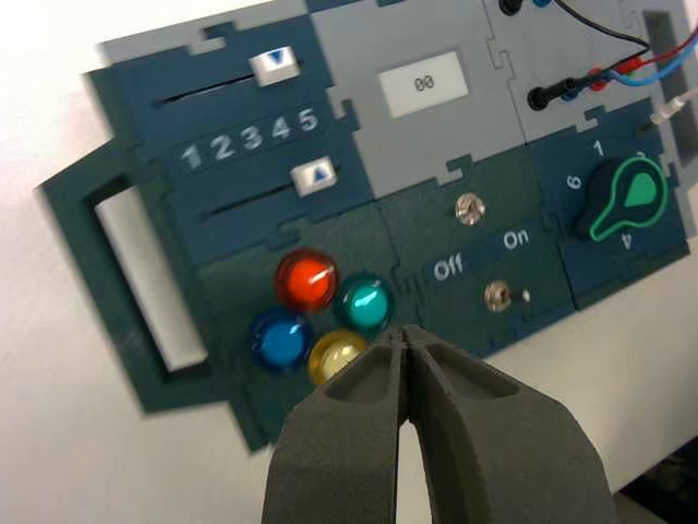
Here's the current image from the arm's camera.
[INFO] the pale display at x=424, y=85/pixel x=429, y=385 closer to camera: pixel x=429, y=385
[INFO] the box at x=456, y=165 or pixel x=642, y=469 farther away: pixel x=642, y=469
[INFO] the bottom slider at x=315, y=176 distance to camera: 235 mm
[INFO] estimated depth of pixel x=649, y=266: 302 mm
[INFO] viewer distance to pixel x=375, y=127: 252 mm
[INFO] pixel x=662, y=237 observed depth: 303 mm
